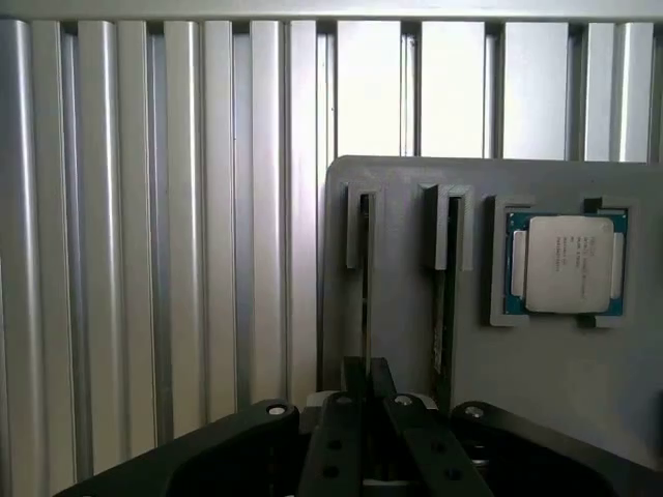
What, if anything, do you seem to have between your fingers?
There seems to be a thin, upright, strip-like piece between my fingertips, lined up with the left slot of the grey fixture.
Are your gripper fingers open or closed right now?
My fingers are nearly closed, with only a narrow gap between the tips.
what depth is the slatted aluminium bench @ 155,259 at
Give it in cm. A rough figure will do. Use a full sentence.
Seen from the camera, the slatted aluminium bench @ 155,259 lies at a depth of 20 cm.
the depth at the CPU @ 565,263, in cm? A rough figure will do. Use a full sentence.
The estimated depth of the CPU @ 565,263 from the camera is 17 cm.
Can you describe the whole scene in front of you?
I am looking down at a ribbed, silver metal surface with a grey fixture resting on its right side. The fixture has two narrow upright slots and a bracketed spot holding a square computer processor with a metal lid. My black gripper fingers reach in from the bottom, over the left slot.
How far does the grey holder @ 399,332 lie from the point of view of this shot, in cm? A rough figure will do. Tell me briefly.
The camera depth at the grey holder @ 399,332 is 19 cm.
